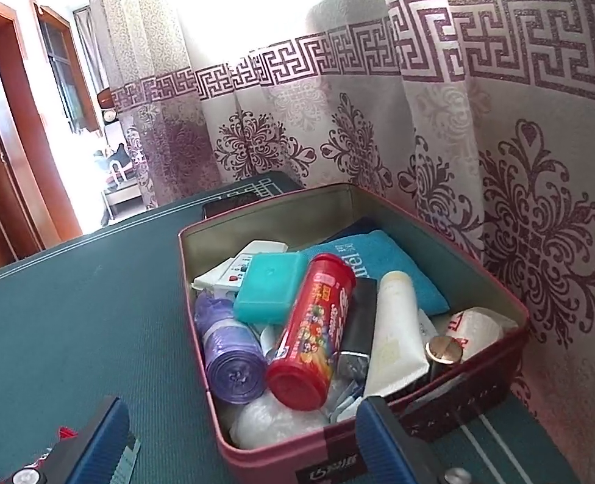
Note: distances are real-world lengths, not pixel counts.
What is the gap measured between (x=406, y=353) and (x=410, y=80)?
152 mm

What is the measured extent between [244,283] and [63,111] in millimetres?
3294

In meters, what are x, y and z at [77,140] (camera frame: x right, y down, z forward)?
(-1.916, -1.000, 2.888)

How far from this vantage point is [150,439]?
0.202 m

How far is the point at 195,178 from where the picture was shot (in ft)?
2.157

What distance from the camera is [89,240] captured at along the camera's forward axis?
510 millimetres

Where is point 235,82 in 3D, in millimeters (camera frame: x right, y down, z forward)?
(-84, -244, 526)

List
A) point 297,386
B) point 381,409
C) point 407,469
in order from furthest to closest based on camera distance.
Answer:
point 297,386, point 381,409, point 407,469

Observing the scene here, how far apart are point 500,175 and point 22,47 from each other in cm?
292.7

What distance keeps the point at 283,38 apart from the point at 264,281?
294mm

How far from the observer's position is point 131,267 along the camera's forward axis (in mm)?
411

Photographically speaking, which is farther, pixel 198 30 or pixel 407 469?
pixel 198 30

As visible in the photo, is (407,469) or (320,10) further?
(320,10)

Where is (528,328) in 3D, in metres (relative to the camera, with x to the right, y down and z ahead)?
(0.126, 0.039, 0.171)

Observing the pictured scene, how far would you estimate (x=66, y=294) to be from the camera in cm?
38.4

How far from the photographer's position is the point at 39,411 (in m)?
0.227

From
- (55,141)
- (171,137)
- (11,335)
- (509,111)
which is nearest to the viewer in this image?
(509,111)

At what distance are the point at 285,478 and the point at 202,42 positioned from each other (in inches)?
22.03

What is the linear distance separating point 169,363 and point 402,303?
178 millimetres

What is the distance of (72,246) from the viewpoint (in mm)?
508

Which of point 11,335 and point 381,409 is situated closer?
point 381,409

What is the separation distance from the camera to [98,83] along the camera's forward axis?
3.956 meters

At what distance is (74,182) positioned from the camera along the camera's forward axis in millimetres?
2475
